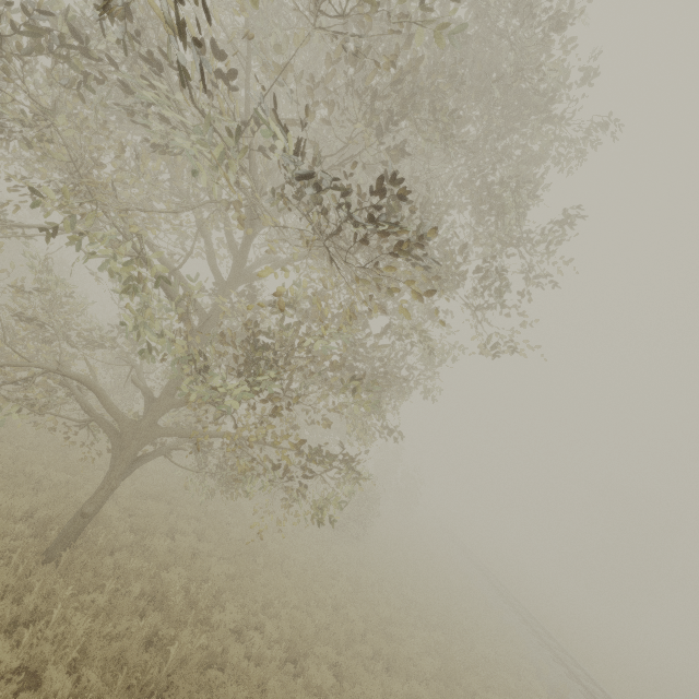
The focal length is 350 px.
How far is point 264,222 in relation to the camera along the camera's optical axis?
132 inches

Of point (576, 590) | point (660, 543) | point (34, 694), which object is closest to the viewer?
point (34, 694)

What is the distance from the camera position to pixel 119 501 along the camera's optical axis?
38.1 feet

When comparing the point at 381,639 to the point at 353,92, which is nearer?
the point at 353,92

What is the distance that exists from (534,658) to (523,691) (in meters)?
4.72

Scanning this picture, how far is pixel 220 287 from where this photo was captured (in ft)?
29.7

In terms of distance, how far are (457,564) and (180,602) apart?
88.0 feet

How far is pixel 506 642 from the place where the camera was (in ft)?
55.2

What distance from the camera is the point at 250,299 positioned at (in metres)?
9.62

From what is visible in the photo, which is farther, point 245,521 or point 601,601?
point 601,601

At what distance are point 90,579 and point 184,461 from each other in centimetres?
1091

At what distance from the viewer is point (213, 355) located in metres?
6.10

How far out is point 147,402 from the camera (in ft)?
29.0

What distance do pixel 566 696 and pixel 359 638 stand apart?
411 inches

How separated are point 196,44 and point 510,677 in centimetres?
1946

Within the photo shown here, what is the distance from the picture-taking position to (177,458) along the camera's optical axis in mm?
18000

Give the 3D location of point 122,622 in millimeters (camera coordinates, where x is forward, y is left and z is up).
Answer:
(6977, 4524, -5440)

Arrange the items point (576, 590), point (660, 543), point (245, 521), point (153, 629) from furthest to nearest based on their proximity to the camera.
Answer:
point (576, 590), point (660, 543), point (245, 521), point (153, 629)

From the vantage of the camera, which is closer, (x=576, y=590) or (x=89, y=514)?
(x=89, y=514)

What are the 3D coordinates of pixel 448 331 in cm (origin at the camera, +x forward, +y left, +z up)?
(1030, -291, 53)

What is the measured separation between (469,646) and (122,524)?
14911mm

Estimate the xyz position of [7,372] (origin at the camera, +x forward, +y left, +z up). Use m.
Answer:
(7.38, 7.23, -0.50)

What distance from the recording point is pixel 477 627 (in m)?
17.2
